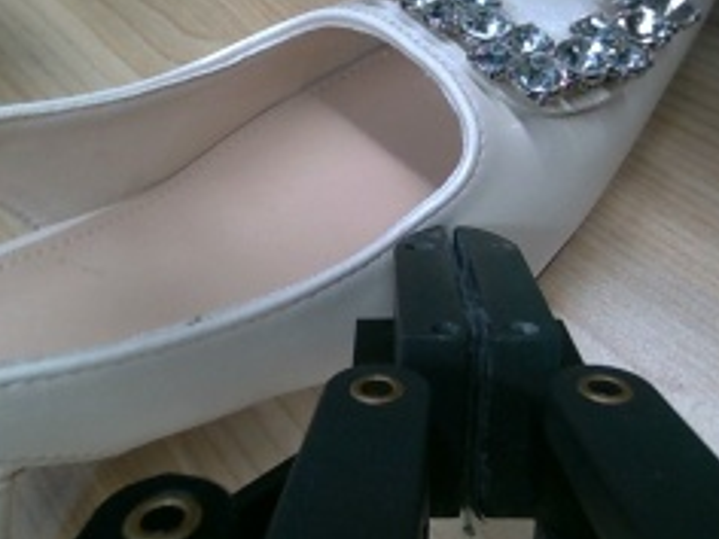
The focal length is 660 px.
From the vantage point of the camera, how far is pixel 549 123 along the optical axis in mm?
105

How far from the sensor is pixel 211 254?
14.6 cm

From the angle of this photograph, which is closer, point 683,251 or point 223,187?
point 683,251

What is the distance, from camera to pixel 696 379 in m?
0.115

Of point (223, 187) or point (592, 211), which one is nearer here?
point (592, 211)

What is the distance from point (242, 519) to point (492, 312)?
0.036m

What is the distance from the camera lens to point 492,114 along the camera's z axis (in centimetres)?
9.4

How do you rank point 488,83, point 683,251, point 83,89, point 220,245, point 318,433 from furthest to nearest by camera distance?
point 83,89, point 220,245, point 683,251, point 488,83, point 318,433

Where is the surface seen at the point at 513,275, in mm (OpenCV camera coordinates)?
(21, 1, 87)

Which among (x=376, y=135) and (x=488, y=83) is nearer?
(x=488, y=83)

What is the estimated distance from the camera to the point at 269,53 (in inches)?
4.74

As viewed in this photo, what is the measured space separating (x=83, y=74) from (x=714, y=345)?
19.1 centimetres

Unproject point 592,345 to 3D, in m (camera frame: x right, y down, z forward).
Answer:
(0.044, 0.014, 0.123)

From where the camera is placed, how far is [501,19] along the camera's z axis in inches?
4.37

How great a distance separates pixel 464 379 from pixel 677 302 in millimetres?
65

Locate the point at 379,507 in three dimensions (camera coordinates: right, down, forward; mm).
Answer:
(2, 20, 56)

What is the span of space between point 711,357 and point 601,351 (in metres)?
0.019

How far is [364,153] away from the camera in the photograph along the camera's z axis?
0.150 meters

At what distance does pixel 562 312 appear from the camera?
0.420 ft

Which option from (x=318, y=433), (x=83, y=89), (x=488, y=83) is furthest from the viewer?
(x=83, y=89)

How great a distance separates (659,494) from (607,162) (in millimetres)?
75

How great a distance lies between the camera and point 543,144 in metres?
0.098

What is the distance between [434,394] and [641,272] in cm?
6.8
